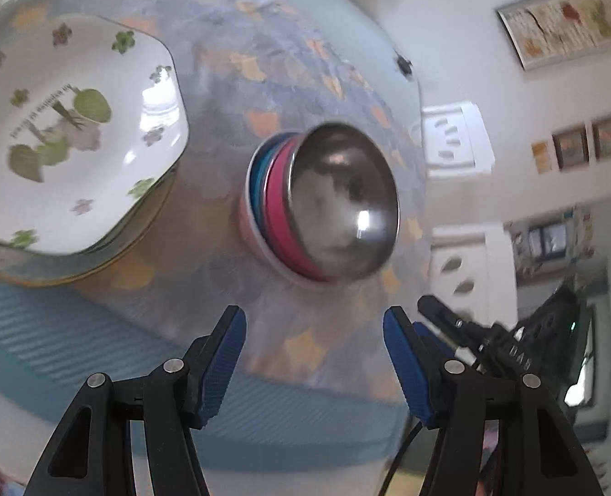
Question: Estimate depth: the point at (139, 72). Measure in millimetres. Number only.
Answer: 156

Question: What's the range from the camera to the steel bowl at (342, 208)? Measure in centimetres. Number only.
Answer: 21.6

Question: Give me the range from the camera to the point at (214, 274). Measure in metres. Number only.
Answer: 0.216

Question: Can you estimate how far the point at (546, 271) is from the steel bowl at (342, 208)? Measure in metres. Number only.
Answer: 5.267

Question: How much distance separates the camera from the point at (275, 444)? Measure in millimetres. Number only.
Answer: 216

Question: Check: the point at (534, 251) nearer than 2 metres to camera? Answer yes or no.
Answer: no

